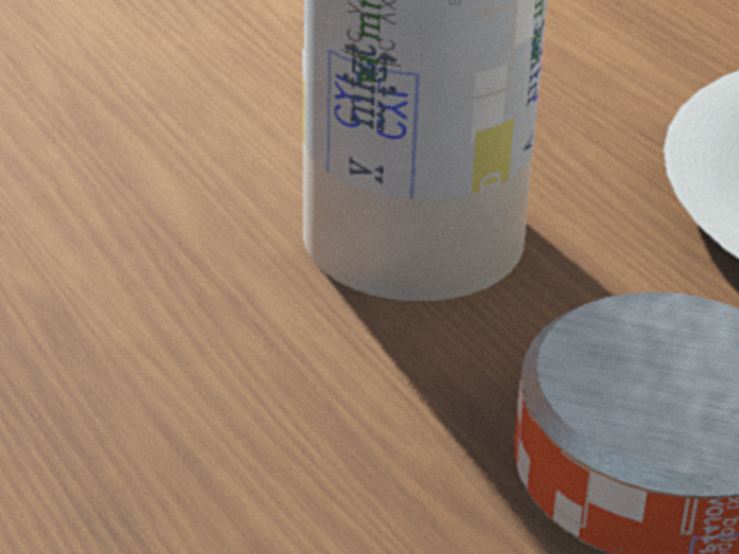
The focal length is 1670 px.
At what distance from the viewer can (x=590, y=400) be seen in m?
0.46

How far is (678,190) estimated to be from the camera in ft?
1.89

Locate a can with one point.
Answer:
[673,431]

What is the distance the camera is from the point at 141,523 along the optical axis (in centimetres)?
46.2

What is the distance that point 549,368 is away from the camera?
0.47 meters

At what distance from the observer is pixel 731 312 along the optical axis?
19.22 inches

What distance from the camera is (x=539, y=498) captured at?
464mm

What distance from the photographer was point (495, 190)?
531 mm

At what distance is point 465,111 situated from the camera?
0.51 metres
